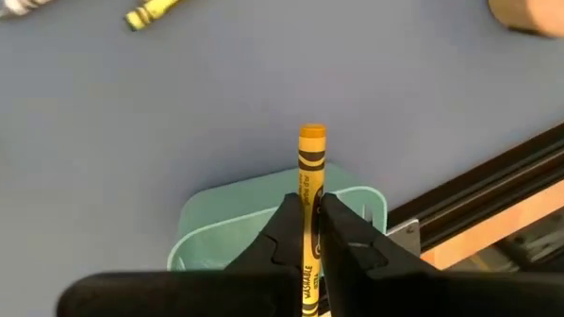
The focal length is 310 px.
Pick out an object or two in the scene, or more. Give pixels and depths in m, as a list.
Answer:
- teal tray (218, 219): 0.193 m
- yellow crayon (309, 182): 0.099 m

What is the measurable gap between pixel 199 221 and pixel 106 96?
0.306 ft

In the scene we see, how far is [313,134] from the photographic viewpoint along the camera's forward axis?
0.095 meters

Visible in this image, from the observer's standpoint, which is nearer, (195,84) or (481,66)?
(195,84)

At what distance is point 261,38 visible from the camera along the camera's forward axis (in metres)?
0.194

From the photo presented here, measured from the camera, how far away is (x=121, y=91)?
0.607 ft

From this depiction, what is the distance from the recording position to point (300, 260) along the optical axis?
0.065 meters

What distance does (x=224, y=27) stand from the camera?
0.184 metres

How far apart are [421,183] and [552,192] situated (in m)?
0.204

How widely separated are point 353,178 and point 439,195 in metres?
0.148

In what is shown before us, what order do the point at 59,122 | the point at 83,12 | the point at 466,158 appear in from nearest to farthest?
the point at 83,12 < the point at 59,122 < the point at 466,158

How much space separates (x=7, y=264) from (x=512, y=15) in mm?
402

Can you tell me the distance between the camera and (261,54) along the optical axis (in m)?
0.199

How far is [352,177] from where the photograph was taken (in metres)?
0.224

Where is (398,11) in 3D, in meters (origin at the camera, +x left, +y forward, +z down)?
(-0.080, 0.211, -0.101)

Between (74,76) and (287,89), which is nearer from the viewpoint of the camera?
(74,76)

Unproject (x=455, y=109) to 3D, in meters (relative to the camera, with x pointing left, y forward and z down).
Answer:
(-0.154, 0.273, -0.043)

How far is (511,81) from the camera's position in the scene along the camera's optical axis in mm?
276
